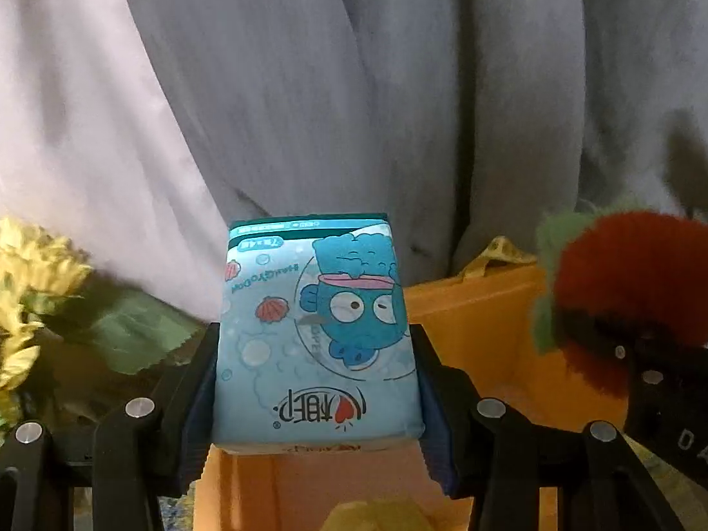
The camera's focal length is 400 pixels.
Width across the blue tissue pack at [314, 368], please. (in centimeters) 4.9 cm.
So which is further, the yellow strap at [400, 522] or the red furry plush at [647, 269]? The yellow strap.
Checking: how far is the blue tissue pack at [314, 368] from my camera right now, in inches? 3.7 in.
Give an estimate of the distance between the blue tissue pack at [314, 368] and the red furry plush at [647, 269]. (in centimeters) 11.2 cm.
